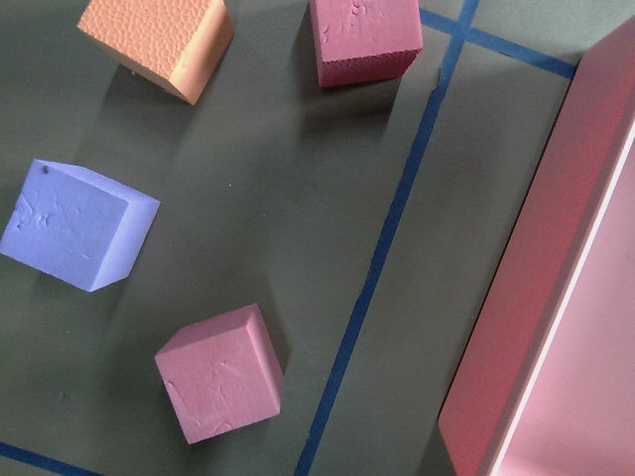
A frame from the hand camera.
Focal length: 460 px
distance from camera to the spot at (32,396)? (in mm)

333mm.

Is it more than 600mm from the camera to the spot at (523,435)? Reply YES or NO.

NO.

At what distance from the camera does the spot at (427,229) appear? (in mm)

332mm.

